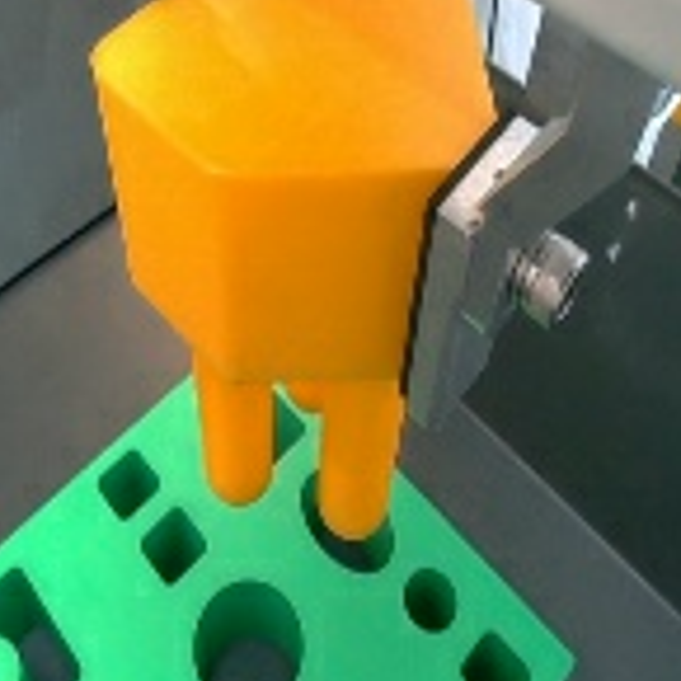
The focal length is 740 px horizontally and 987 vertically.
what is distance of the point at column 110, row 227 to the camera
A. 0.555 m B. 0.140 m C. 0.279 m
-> A
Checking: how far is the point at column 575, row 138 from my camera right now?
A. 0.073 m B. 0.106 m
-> B
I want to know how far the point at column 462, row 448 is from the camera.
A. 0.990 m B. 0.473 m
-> B
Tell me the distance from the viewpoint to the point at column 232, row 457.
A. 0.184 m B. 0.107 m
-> A
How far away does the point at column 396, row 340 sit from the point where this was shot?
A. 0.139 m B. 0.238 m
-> A
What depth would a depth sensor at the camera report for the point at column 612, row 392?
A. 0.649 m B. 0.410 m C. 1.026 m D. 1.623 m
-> B
